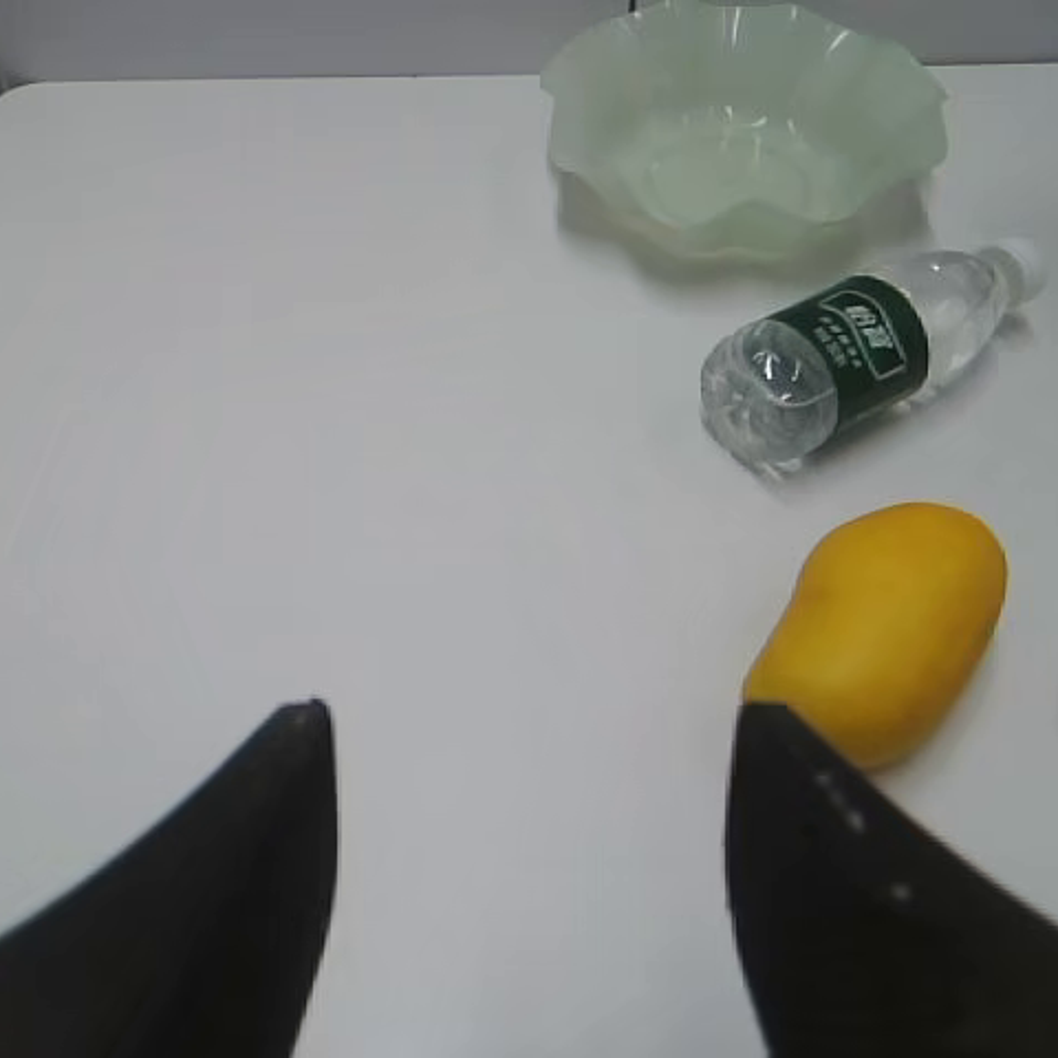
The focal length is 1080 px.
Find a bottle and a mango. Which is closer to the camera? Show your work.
Bottle: at (869, 347), depth ~ 43.2 cm
Mango: at (873, 649), depth ~ 34.3 cm
Compare the depths: 34.3 < 43.2
Closer to the camera: mango
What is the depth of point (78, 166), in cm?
61.6
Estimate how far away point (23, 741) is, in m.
0.377
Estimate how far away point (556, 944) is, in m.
0.330
